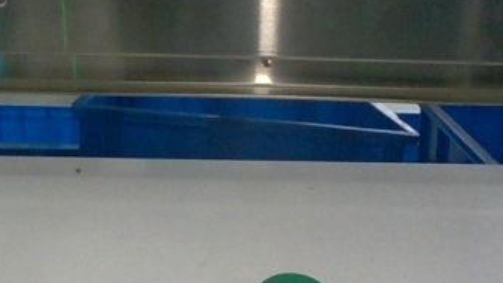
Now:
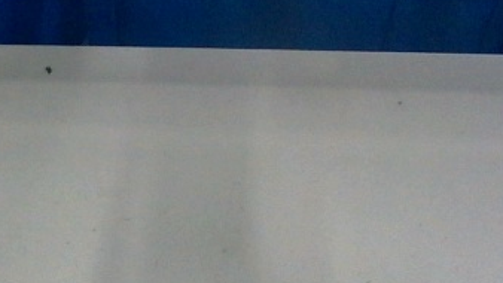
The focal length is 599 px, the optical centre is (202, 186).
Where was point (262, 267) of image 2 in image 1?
[227, 272]
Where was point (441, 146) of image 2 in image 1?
[338, 211]
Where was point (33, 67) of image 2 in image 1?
[67, 169]
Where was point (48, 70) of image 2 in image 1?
[78, 171]
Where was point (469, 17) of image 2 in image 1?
[370, 157]
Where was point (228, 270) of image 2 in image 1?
[206, 274]
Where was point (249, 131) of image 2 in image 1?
[215, 203]
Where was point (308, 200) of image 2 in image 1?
[255, 238]
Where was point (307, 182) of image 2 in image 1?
[253, 229]
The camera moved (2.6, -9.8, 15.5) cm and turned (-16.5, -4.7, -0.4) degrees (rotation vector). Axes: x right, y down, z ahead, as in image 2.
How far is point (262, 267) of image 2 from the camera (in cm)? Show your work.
Match in image 1: (227, 272)
Lens distortion: small
With the camera's turn undone = (227, 272) rotated by (16.5, 4.7, 0.4) degrees = (277, 99)
Disparity in y = 99 - 267 = -168 px
Pixels from centre = 99 - 186 = -87 px
Depth = (focal length * move down - pixels from centre * move ahead) / disparity = (599 * (-9.8) - (-87) * 15.5) / (-168) = (-5870.2 - (-1348.5)) / (-168) = -4521.7 / (-168) = 26.9 cm
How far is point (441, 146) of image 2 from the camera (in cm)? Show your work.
Match in image 1: (338, 211)
Lens distortion: small
With the camera's turn undone = (338, 211) rotated by (16.5, 4.7, 0.4) degrees = (397, 35)
Disparity in y = 35 - 146 = -111 px
Pixels from centre = 35 - 186 = -151 px
Depth = (focal length * move down - pixels from centre * move ahead) / disparity = (599 * (-9.8) - (-151) * 15.5) / (-111) = (-5870.2 - (-2340.5)) / (-111) = -3529.7 / (-111) = 31.8 cm
